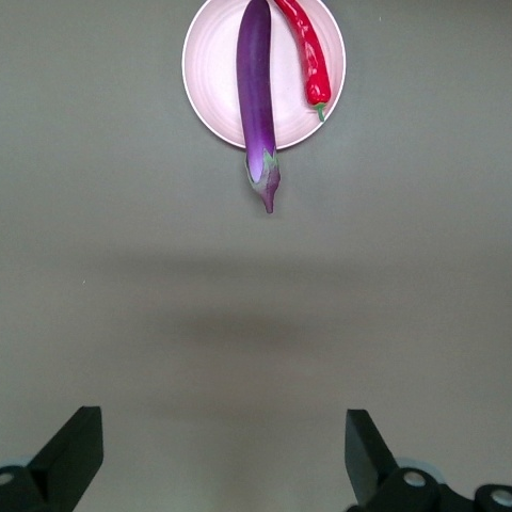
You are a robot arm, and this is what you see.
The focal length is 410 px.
Centering the claw on the red chili means moving it 90 mm to the right and 239 mm up.
The in-plane displacement between the gripper axis and the purple eggplant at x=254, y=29 amounts to 13 mm to the right and 299 mm up.
In the gripper's forward direction, the gap from the tips to the purple eggplant measures 334 mm.
